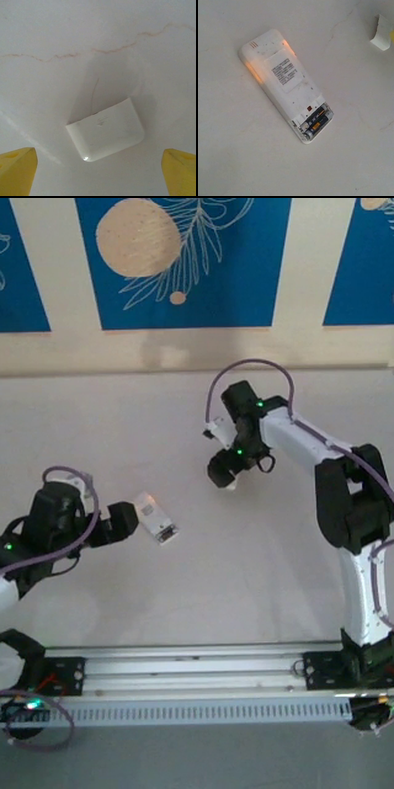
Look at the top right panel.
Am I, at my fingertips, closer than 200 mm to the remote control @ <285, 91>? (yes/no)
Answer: yes
